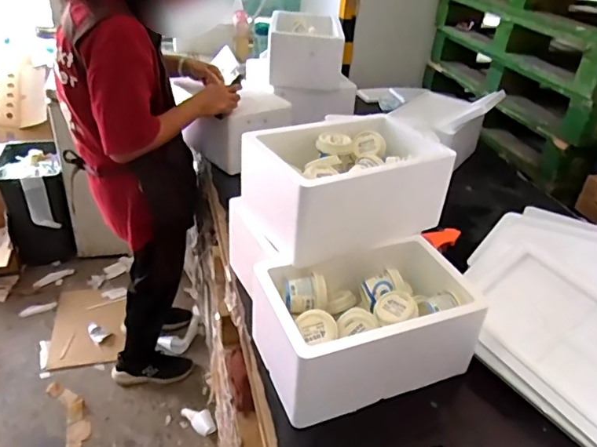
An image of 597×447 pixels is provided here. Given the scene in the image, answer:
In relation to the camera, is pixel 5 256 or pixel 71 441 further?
pixel 5 256

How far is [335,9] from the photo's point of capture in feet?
6.795

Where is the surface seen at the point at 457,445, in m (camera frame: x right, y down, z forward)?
(0.253, 0.353, 0.784)

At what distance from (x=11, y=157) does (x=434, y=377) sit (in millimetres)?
1971

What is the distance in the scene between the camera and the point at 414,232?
966 mm

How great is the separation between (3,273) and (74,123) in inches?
46.86

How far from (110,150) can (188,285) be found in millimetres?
1083

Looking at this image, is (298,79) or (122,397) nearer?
(298,79)

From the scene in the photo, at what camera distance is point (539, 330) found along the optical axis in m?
0.833

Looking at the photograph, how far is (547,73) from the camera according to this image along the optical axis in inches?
61.47

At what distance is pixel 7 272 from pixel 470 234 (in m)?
1.844

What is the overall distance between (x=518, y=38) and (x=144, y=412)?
5.888 ft

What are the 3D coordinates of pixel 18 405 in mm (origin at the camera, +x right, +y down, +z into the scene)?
(-899, 587, 1688)

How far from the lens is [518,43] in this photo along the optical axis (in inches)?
67.71

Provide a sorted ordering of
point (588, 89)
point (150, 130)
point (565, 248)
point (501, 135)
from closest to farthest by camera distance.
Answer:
1. point (565, 248)
2. point (150, 130)
3. point (588, 89)
4. point (501, 135)

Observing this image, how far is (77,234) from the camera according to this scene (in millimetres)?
2227

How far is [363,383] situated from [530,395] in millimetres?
276

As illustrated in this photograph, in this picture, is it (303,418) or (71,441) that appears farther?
(71,441)

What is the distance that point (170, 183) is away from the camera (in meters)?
1.459

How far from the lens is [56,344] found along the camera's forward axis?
187.3 cm

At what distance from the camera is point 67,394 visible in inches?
67.57

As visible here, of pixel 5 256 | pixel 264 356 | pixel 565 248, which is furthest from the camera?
pixel 5 256

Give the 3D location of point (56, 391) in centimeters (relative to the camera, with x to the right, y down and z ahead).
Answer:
(-79.7, 55.8, 172.5)
